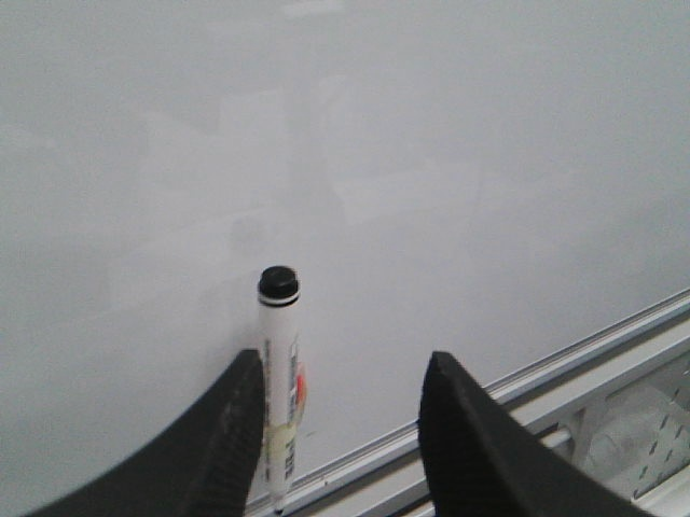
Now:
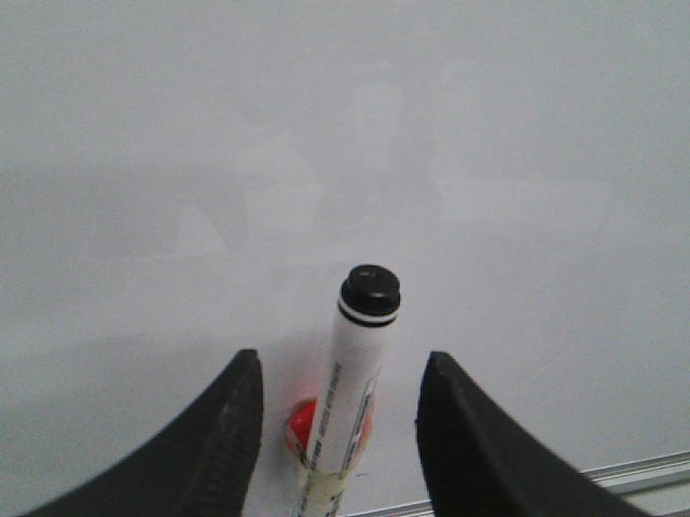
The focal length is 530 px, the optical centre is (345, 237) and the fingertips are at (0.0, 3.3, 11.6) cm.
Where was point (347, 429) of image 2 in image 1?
[284, 386]
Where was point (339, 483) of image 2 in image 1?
[289, 431]
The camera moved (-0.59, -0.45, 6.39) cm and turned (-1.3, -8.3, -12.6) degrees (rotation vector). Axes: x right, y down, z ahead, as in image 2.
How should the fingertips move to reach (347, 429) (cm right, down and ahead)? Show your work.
Match in image 1: (284, 386)
Lens distortion: small
With the camera's turn undone = (284, 386) rotated by (1.3, 8.3, 12.6) degrees = (331, 363)
Disparity in y = 363 − 429 = -66 px
Pixels from centre = 363 − 237 = 126 px
Depth = (focal length × move down − pixels from centre × move ahead) ÷ disparity = (530 × (-0.45) − 126 × 6.39) ÷ (-66) = (-238.5 − 805.14) ÷ (-66) = -1043.64 ÷ (-66) = 15.8 cm
Right of the camera = (x − centre x) × depth ÷ focal length = (347 − 345) × 15.8 ÷ 530 = 0.1 cm
Down from the camera = (y − centre y) × depth ÷ focal length = (429 − 237) × 15.8 ÷ 530 = 5.7 cm
From the fingertips = (right, down, depth) − fingertips = (0.1, 5.7, 15.8) − (0.0, 3.3, 11.6) = (0.1, 2.4, 4.2) cm
Would the fingertips close on that exact spot? no
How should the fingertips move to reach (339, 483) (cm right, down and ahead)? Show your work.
Match in image 1: (289, 431)
Lens distortion: small
With the camera's turn undone = (289, 431) rotated by (1.3, 8.3, 12.6) degrees = (327, 407)
Disparity in y = 407 − 483 = -76 px
Pixels from centre = 407 − 237 = 170 px
Depth = (focal length × move down − pixels from centre × move ahead) ÷ disparity = (530 × (-0.45) − 170 × 6.39) ÷ (-76) = (-238.5 − 1086.3) ÷ (-76) = -1324.8 ÷ (-76) = 17.4 cm
Right of the camera = (x − centre x) × depth ÷ focal length = (339 − 345) × 17.4 ÷ 530 = -0.2 cm
Down from the camera = (y − centre y) × depth ÷ focal length = (483 − 237) × 17.4 ÷ 530 = 8.1 cm
From the fingertips = (right, down, depth) − fingertips = (-0.2, 8.1, 17.4) − (0.0, 3.3, 11.6) = (-0.2, 4.8, 5.8) cm
Would the fingertips close on that exact spot? no
